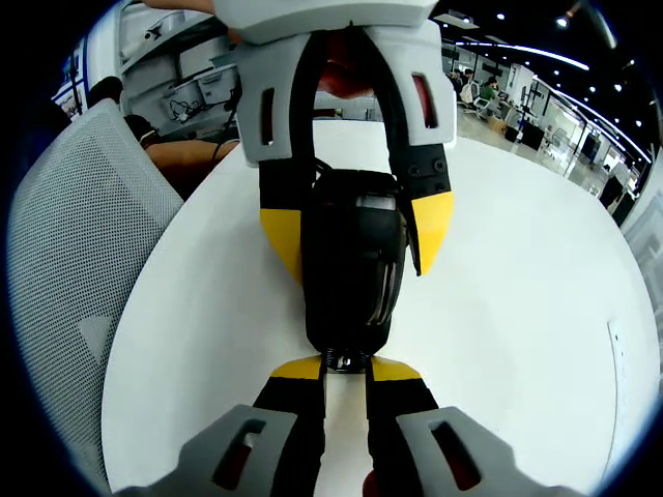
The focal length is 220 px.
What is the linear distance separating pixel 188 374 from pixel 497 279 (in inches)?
10.27

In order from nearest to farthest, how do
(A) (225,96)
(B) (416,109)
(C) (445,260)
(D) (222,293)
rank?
(B) (416,109), (D) (222,293), (C) (445,260), (A) (225,96)

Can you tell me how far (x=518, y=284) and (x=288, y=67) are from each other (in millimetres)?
238

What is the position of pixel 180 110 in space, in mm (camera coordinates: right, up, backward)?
(-994, 897, -871)

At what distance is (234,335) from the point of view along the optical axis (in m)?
0.131

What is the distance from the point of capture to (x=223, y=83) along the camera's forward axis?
831mm

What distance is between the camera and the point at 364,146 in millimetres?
306

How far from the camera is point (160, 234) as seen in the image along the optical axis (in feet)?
0.667

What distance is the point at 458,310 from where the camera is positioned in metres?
0.145

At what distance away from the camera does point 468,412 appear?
97mm

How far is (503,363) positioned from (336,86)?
0.697 feet

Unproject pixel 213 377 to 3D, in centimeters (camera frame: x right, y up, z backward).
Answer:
(-8.3, -8.1, -11.1)

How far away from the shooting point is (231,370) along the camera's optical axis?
116 millimetres

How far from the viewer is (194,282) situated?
156 millimetres

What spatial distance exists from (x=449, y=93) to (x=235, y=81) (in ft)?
4.356

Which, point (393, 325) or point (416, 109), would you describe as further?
point (393, 325)

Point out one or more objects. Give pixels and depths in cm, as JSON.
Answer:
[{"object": "tape", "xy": [352, 260], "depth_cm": 8.5}]

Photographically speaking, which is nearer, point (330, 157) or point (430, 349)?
point (430, 349)
